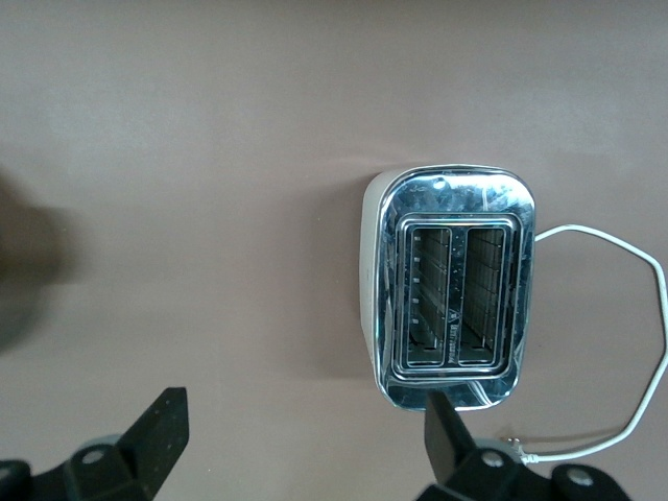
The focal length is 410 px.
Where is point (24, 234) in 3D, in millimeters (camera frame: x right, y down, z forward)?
(-419, -24, 537)

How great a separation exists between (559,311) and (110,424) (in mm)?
685

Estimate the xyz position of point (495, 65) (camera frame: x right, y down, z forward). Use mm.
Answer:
(206, -243, 520)

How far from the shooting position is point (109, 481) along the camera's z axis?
96 millimetres

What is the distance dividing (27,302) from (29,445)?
223 millimetres

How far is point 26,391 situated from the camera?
1.898 feet

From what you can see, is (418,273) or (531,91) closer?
(418,273)

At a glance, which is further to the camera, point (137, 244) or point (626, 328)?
point (626, 328)

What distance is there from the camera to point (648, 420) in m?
0.628

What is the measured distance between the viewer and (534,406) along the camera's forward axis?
0.616 metres

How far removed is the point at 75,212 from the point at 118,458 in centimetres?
52.5

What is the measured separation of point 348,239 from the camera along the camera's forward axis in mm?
556

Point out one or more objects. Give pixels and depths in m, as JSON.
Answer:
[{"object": "toaster", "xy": [455, 282], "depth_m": 0.385}]

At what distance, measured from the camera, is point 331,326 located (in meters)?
0.578

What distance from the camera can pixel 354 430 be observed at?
0.612m

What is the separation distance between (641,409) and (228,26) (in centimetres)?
81.5

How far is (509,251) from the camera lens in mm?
384
